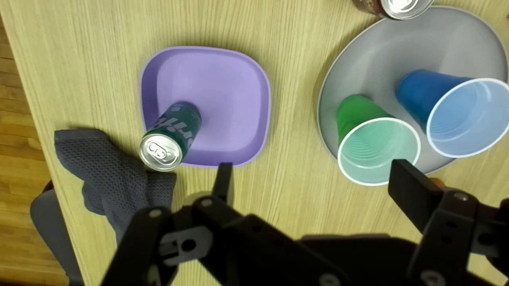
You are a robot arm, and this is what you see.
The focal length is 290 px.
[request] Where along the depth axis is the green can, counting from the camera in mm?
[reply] About 344 mm.
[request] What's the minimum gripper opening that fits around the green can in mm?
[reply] About 51 mm.
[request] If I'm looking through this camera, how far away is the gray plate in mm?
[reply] About 389 mm.
